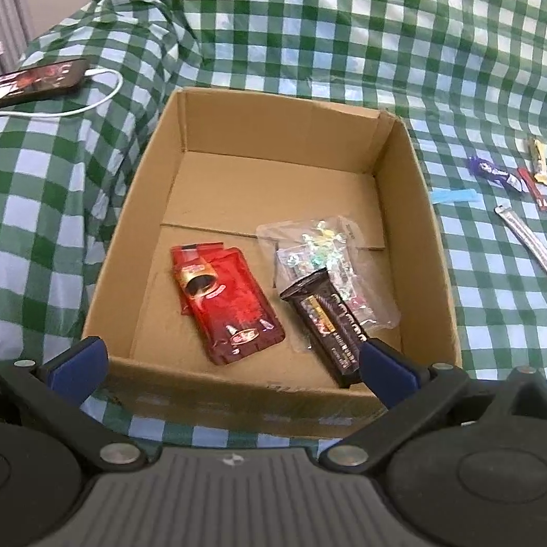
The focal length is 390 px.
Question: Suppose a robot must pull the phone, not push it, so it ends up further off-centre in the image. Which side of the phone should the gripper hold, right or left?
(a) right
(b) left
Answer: (b) left

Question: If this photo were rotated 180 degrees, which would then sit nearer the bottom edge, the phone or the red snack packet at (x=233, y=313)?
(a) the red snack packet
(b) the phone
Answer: (b) the phone

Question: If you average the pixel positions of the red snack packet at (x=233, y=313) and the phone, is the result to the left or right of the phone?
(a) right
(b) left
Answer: (a) right

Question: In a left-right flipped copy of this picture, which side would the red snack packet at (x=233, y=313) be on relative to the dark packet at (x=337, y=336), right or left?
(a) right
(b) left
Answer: (a) right

